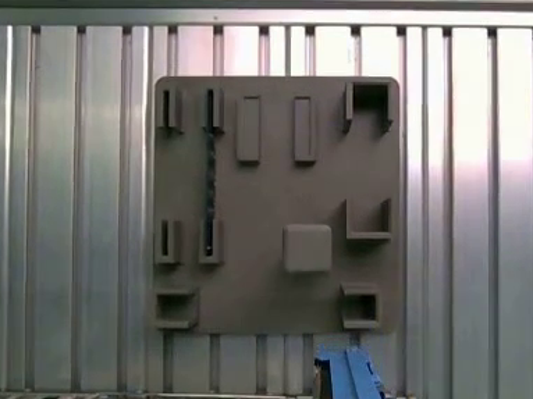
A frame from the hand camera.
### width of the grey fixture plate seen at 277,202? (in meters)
0.209 metres.

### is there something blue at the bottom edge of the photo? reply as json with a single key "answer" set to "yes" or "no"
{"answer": "yes"}

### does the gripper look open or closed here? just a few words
it looks closed

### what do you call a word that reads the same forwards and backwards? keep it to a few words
it's called a palindrome

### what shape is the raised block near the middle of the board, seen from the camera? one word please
square

